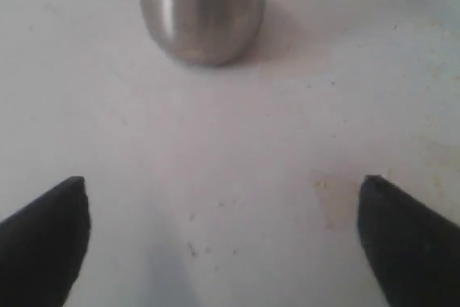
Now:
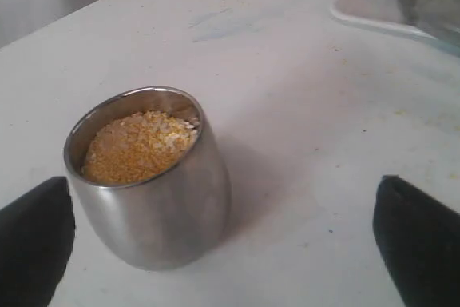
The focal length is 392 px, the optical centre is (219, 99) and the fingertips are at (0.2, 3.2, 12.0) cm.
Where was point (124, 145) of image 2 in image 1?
out of view
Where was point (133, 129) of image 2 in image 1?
out of view
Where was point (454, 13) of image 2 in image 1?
out of view
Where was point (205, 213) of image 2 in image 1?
[237, 23]
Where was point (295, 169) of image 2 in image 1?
[320, 37]
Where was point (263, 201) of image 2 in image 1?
[284, 50]
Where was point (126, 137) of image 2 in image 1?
out of view
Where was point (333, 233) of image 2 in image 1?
[334, 85]
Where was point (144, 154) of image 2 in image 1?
out of view
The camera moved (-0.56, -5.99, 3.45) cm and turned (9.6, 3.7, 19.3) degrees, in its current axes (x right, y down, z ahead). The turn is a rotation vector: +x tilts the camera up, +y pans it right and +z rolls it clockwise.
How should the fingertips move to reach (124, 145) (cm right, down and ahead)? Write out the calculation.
Same point in image 1: out of view, so can't triangulate
Depth ≈ 21.2 cm
Right of the camera = (x - centre x) * depth / focal length = (124 - 219) * 21.2 / 392 = -5.1 cm
Down from the camera = (y - centre y) * depth / focal length = (145 - 99) * 21.2 / 392 = 2.5 cm
Offset = (right, down, depth) - fingertips = (-5.1, 2.5, 21.2) - (0.2, 3.2, 12.0) = (-5.3, -0.7, 9.2) cm
Between the fingers? no
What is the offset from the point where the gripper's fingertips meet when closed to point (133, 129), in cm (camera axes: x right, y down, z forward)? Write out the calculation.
Same point in image 1: out of view, so can't triangulate
Depth ≈ 22.0 cm
Right of the camera = (x - centre x) * depth / focal length = (133 - 219) * 22.0 / 392 = -4.8 cm
Down from the camera = (y - centre y) * depth / focal length = (129 - 99) * 22.0 / 392 = 1.7 cm
Offset = (right, down, depth) - fingertips = (-4.8, 1.7, 22.0) - (0.2, 3.2, 12.0) = (-5.0, -1.5, 10.0) cm
Between the fingers? no
